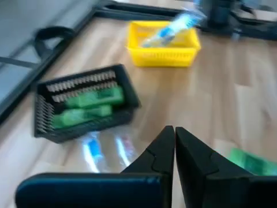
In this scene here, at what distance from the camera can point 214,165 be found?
2.35 inches

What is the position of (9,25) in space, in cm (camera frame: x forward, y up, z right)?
(229.9, 89.8, -147.7)

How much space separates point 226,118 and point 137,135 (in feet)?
0.549

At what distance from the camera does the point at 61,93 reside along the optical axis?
35.5 centimetres

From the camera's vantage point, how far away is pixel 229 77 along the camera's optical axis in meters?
0.398

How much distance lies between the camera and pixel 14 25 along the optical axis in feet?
7.564

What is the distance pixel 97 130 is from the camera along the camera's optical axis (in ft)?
1.043

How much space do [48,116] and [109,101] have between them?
10.1 cm

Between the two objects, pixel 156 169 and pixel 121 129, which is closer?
pixel 156 169

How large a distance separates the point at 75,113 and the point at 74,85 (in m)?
0.059

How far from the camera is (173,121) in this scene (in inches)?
13.15

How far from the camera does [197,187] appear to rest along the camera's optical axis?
0.064 metres

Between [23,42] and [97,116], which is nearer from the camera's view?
[97,116]

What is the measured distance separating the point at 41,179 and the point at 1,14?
3.132 metres

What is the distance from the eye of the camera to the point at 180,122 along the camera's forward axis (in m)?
0.332

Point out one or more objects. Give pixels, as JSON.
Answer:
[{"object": "clear-wrapped stick", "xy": [170, 29]}]

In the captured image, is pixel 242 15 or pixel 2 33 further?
pixel 2 33

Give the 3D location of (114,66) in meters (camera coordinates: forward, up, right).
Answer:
(0.355, 0.070, -0.043)
